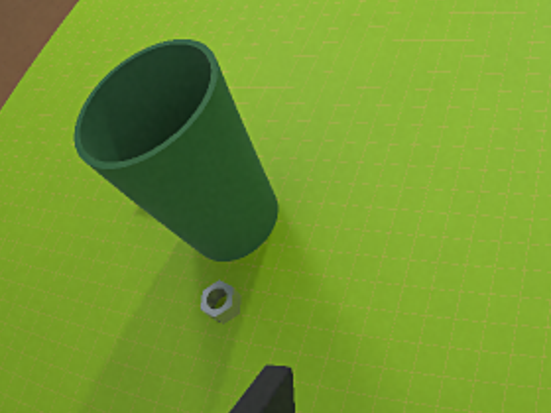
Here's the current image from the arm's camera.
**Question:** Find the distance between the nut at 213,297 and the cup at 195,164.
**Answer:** 0.075 metres.

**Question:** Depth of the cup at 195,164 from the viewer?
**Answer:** 0.244 metres.

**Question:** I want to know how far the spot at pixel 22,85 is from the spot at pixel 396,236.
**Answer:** 0.354 metres.

